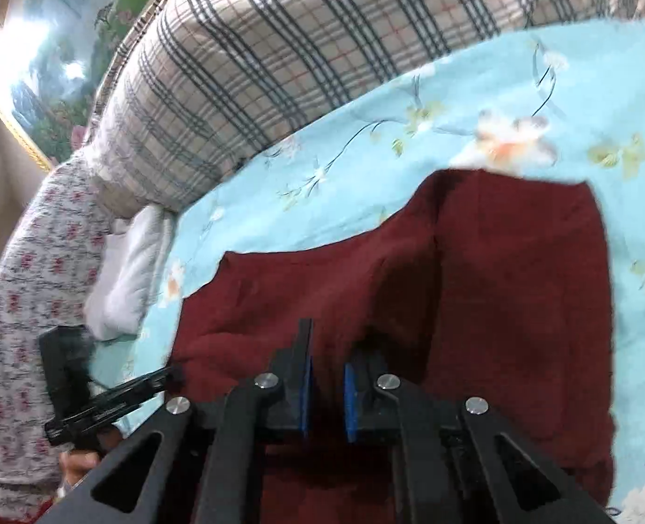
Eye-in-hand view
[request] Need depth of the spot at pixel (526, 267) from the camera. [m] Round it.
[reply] About 0.14 m
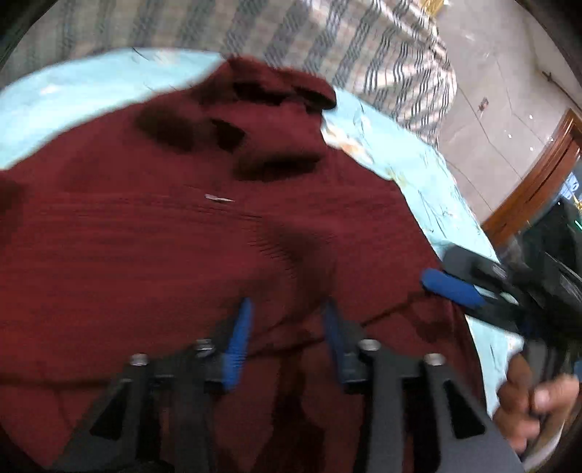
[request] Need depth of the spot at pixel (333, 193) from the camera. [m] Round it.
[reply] About 0.21 m
